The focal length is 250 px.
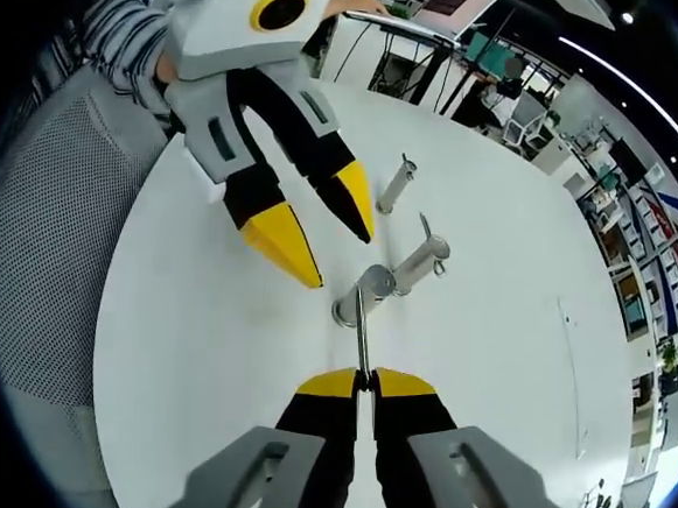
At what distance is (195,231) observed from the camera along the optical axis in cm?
18.4

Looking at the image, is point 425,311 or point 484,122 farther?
point 484,122

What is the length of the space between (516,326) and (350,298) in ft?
0.703

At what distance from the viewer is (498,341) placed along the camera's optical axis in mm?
207

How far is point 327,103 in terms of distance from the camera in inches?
5.07

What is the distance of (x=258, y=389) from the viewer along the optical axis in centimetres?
14.1

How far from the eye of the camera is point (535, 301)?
0.254 m

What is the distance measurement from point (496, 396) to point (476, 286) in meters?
0.122

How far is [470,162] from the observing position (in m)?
0.382

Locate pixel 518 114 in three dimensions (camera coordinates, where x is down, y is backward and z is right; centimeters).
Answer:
(-137.8, -161.5, 170.7)

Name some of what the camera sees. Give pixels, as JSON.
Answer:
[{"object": "cotter pin", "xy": [361, 331]}]

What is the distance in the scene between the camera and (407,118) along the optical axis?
397 mm

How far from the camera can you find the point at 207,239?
0.184 m

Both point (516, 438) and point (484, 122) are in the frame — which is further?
point (484, 122)

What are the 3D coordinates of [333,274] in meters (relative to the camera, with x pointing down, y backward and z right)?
(0.017, -0.199, -0.005)

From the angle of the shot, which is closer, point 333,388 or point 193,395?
point 333,388

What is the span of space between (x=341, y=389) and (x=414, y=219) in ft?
0.694

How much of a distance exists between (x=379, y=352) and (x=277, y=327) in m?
0.079
